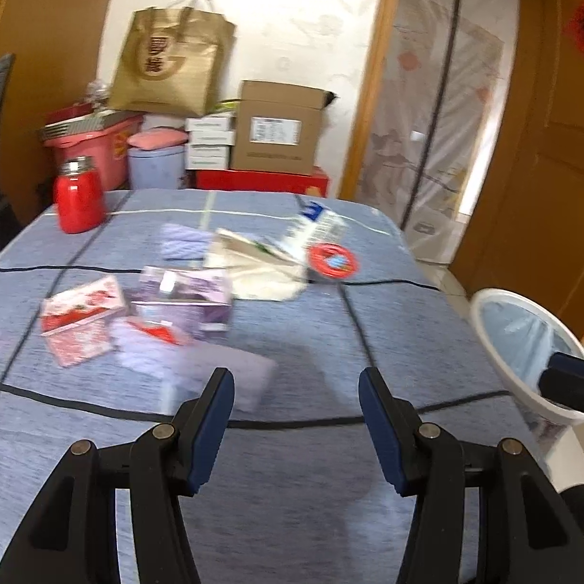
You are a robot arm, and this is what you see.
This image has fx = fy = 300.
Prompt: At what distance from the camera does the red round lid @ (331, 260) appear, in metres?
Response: 0.273 m

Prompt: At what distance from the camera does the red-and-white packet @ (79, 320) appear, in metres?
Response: 0.169 m

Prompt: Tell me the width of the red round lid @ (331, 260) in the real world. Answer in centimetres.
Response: 5.0 cm

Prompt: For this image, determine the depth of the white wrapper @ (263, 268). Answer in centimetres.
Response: 27.8 cm

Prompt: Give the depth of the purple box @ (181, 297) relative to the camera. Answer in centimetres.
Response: 20.8 cm

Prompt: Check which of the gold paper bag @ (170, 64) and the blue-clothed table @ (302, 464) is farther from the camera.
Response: the gold paper bag

